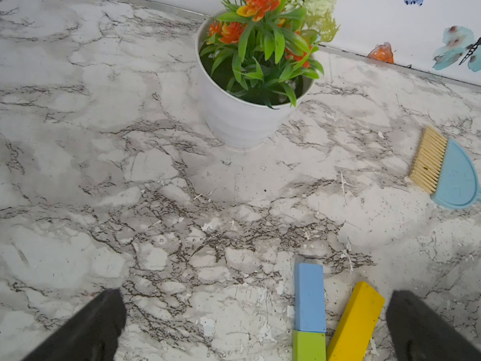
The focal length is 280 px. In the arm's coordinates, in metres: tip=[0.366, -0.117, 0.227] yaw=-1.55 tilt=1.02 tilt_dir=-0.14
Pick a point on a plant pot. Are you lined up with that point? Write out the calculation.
Plant pot: at (240, 123)
Where the gripper would land if lowered straight down: (198, 313)
Error right in the picture ≈ 0.018 m
Error up in the picture ≈ 0.158 m
Picture right, in the arm's axes = (cos(yaw), sin(yaw)) = (cos(-1.55), sin(-1.55)) = (0.021, -1.000)
Picture up, in the arm's axes = (-sin(yaw), cos(yaw)) = (1.000, 0.021)
Move = error right × picture right + error up × picture up = 0.018 × (0.021, -1.000) + 0.158 × (1.000, 0.021) = (0.158, -0.015) m
New position = tip + move = (0.366, -0.117) + (0.158, -0.015) = (0.524, -0.132) m
Distance to move = √(0.158² + (-0.015)²) = 0.159 m
Lined up (within 0.02 m)? 0.159 ≥ 0.02, so no
